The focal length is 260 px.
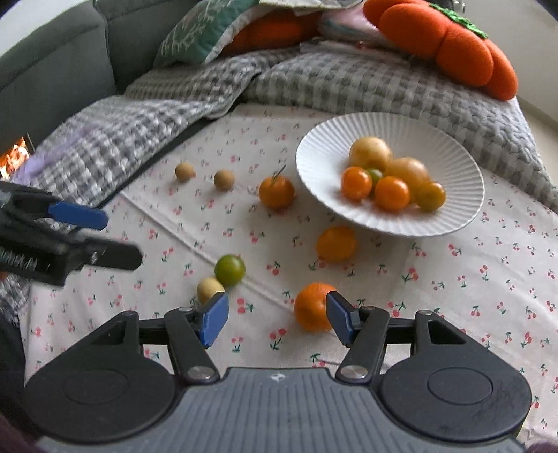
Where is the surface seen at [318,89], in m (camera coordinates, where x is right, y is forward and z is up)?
(0.070, 0.382, 0.248)

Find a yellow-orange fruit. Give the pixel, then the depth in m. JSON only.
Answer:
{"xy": [336, 244], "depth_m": 0.222}

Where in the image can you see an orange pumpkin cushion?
(453,45)

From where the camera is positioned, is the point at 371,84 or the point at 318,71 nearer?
the point at 371,84

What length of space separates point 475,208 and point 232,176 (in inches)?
10.84

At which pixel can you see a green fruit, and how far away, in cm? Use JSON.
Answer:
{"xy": [229, 270], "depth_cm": 22.4}

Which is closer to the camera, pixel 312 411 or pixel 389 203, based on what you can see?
pixel 312 411

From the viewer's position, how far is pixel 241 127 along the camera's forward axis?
0.409m

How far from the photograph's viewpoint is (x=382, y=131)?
1.001 ft

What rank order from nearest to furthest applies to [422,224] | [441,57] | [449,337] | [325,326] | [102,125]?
[449,337] < [325,326] < [422,224] < [441,57] < [102,125]

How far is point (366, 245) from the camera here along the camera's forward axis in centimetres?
24.0

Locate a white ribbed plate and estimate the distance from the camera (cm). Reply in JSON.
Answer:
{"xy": [450, 142], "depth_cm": 25.7}

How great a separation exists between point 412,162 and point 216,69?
1.471 ft

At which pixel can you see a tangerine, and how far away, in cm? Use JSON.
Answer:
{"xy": [311, 307], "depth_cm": 18.2}

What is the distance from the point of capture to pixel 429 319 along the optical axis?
7.9cm

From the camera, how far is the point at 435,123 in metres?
0.301

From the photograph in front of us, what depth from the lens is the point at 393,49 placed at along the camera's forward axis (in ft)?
1.418

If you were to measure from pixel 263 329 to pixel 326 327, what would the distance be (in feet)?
0.180

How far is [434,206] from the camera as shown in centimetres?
21.1

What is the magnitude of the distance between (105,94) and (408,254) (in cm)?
92.2

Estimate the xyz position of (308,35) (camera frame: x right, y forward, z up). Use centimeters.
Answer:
(8.5, 53.8, 54.2)

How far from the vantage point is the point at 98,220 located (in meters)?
0.169
